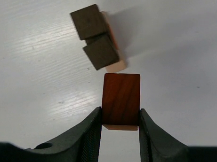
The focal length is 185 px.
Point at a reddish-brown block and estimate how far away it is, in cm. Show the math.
Position in the image: (121, 97)
Opposite edges: (120, 125), (121, 73)
Size in pixels = √((121 − 120)² + (125 − 73)²) = 52 px
Physical size ≈ 4.1 cm
Distance from the camera = focal length × physical size ÷ size in pixels = 185 × 4.1 ÷ 52 = 14.6 cm
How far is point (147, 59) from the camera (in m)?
0.29
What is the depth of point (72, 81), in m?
0.30
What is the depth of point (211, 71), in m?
0.30
